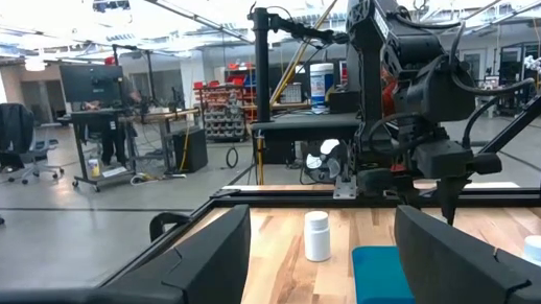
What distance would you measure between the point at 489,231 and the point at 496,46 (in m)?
4.68

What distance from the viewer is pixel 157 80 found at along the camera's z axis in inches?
199.77

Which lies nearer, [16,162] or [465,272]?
[465,272]

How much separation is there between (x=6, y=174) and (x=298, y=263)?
487.1 centimetres

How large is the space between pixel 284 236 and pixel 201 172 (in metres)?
3.53

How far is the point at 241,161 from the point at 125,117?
1393mm

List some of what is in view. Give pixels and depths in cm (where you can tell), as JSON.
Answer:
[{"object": "bottle", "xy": [315, 235], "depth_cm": 49.8}, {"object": "basket", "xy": [380, 282]}]

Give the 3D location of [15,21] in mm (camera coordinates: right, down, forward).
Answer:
(-3395, -1739, 4757)

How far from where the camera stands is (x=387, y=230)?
0.56 m

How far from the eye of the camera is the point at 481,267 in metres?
0.06

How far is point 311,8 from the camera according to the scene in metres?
4.60

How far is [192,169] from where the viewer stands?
404.1cm

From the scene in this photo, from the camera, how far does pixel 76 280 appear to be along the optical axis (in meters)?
2.00

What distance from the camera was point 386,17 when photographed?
1.579 ft

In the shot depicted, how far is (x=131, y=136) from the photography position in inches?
155.17

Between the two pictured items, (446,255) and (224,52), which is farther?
(224,52)

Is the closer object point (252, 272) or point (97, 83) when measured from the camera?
point (252, 272)

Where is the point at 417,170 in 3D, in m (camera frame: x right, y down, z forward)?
(0.201, 0.026, 0.449)
